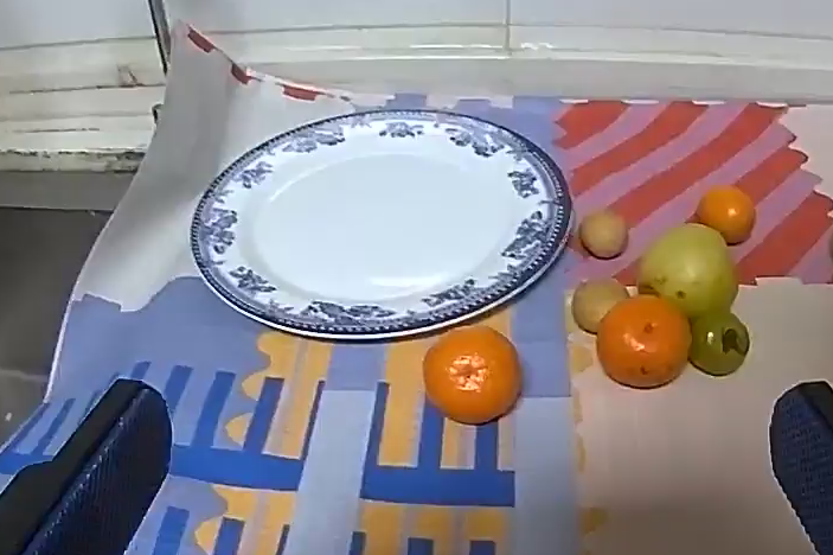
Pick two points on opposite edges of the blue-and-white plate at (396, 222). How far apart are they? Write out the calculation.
True size ≈ 21.5 cm
Opposite edges: (193, 251), (569, 197)
Size in the image = √((569 − 193)² + (251 − 197)²) = 380 px
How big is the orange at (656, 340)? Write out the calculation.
True size ≈ 4.1 cm
Opposite edges: (596, 340), (690, 340)
Size in the image = 690 − 596 = 94 px
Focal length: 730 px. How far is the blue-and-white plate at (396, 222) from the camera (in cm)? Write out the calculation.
Distance from the camera = focal length × true size / size in the image = 730 × 21.5 / 380 = 41.3 cm
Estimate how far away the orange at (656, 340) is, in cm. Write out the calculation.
Distance from the camera = focal length × true size / size in the image = 730 × 4.1 / 94 = 31.8 cm
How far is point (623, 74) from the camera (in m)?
0.515
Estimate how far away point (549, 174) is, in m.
0.436
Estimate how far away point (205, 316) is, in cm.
35.3
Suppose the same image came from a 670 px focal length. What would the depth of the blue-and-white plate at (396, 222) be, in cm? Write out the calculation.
Distance from the camera = focal length × true size / size in the image = 670 × 21.5 / 380 = 37.9 cm
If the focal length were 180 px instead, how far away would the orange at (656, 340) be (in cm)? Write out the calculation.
Distance from the camera = focal length × true size / size in the image = 180 × 4.1 / 94 = 7.9 cm
